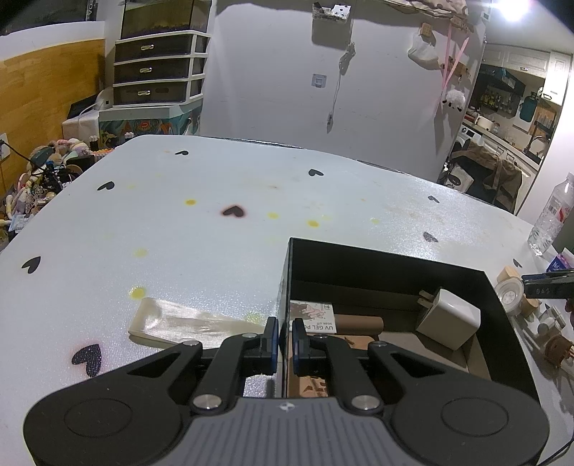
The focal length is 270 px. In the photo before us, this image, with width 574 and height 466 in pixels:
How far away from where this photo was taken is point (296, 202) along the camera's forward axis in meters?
0.380

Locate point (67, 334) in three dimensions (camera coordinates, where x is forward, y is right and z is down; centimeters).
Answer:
(16.8, -18.9, 6.4)

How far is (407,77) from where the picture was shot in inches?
32.97

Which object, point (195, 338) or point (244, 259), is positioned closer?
point (195, 338)

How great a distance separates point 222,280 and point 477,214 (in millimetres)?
580

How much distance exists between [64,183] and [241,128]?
769 mm

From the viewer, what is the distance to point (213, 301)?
0.755 ft

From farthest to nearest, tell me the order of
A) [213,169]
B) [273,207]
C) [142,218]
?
1. [213,169]
2. [273,207]
3. [142,218]

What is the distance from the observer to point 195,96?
2.897 feet

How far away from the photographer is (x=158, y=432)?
45 mm

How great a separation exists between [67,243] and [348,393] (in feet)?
1.106

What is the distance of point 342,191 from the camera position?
0.432 metres

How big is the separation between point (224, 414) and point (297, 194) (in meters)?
0.370

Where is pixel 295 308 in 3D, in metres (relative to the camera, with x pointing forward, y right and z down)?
(0.210, 0.007, 0.037)

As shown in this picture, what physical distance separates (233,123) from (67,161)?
71.4 centimetres

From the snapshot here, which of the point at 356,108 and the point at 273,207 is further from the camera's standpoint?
the point at 356,108

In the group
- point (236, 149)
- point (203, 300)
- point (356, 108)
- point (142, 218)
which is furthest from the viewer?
point (356, 108)

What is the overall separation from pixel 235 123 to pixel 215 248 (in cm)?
98.6

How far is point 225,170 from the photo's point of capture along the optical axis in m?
0.424

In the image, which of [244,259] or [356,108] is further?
[356,108]

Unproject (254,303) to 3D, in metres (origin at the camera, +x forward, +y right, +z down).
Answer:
(0.236, -0.029, 0.037)

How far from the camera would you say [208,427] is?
0.051m

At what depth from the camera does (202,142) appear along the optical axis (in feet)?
1.667
